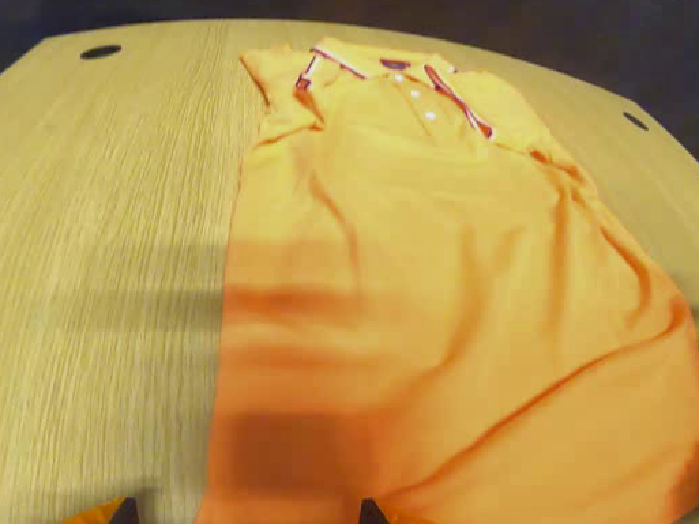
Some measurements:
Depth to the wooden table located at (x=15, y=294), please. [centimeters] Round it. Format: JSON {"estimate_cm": 20}
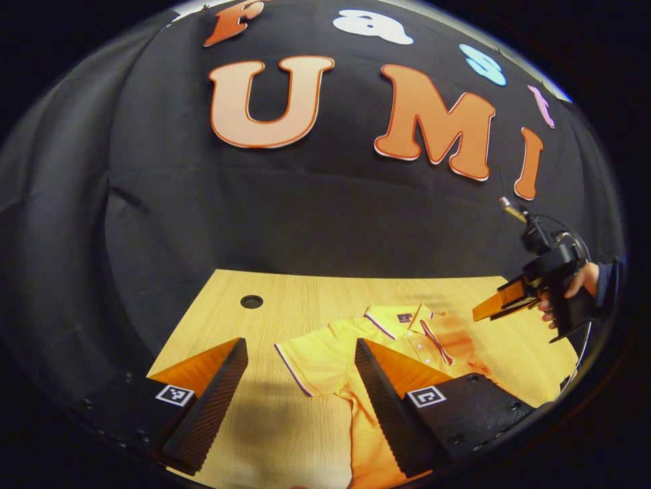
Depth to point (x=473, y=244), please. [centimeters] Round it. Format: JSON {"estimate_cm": 64}
